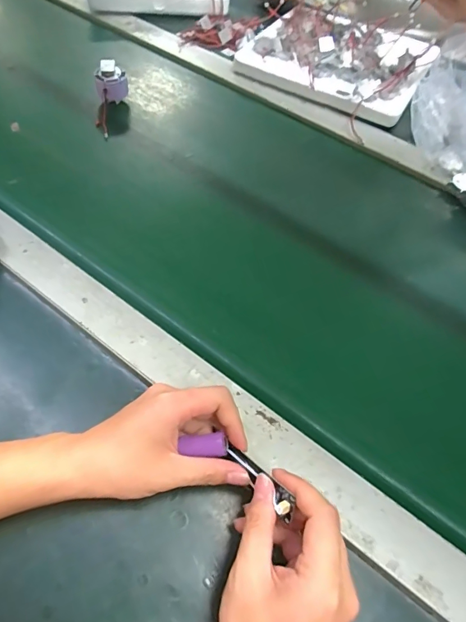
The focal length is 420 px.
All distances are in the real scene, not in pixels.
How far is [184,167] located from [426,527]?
1.554ft

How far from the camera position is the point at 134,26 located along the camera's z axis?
28.51 inches

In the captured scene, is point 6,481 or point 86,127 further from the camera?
point 86,127

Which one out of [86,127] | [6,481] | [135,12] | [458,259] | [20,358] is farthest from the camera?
[135,12]

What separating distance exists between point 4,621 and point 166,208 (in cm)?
43.0

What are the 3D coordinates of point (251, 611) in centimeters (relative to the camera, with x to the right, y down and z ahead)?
(1.1, 18.4, 25.6)

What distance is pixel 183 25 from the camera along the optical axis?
0.755 meters

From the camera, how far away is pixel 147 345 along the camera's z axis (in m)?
0.409

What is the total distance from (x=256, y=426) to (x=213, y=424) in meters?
0.048

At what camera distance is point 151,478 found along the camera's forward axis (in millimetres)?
301

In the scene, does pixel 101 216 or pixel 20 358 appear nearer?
pixel 20 358

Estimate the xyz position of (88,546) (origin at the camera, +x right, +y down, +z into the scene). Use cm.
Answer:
(-11.3, 18.5, 32.1)

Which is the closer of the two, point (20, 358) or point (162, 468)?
point (162, 468)

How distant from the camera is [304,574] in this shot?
25.1 cm

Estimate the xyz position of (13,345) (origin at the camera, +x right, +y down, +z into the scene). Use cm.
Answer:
(-21.8, 3.4, 40.4)

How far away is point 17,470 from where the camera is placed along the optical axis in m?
0.289

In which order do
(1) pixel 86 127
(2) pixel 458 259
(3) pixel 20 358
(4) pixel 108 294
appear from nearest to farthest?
1. (3) pixel 20 358
2. (4) pixel 108 294
3. (2) pixel 458 259
4. (1) pixel 86 127

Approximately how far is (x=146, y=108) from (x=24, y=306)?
0.364 m

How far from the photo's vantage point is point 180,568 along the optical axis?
0.319 m

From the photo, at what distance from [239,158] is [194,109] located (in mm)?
126

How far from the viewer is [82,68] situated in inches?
26.47

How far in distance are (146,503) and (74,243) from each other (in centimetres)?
30.4

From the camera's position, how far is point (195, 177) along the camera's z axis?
54.4cm
